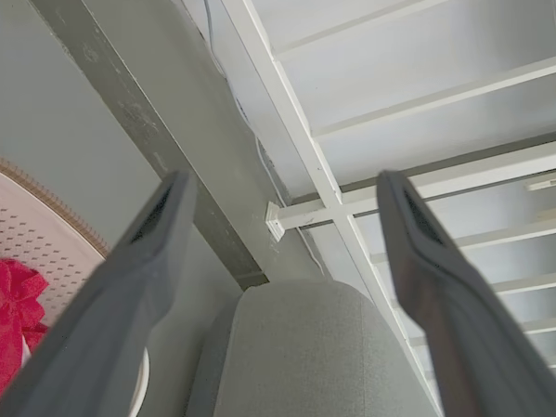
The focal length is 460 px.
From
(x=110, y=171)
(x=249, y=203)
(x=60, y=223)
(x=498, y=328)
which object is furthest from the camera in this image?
(x=249, y=203)

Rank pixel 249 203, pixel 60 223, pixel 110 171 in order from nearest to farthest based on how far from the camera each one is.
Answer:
1. pixel 60 223
2. pixel 110 171
3. pixel 249 203

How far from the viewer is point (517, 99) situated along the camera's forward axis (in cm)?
93.1

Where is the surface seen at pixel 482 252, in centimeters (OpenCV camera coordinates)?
(49.3, 10.3, 112.4)

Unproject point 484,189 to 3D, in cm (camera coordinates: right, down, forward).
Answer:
(50.1, -4.7, 111.3)

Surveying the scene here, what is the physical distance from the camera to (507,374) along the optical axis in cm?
6.5

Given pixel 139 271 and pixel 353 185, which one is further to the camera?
pixel 353 185

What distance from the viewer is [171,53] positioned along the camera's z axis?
0.814 m

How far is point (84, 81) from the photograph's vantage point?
68.6 centimetres

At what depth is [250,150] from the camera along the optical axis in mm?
1050

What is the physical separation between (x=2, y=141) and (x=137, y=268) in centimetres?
55.5

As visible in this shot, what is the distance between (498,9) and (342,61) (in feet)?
0.999

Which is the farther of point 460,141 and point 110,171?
point 460,141

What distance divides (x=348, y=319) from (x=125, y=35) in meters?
0.559

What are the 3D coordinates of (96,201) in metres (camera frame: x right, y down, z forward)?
(-0.264, -0.010, 0.661)

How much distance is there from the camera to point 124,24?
0.697 meters

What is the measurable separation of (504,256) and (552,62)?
0.534m

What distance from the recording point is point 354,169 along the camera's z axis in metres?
1.109

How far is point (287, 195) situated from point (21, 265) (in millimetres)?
752

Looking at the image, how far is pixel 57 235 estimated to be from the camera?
0.469 m

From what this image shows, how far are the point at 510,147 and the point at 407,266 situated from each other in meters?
1.070

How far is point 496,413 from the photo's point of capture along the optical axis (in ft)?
0.202

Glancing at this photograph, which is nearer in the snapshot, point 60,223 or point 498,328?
point 498,328
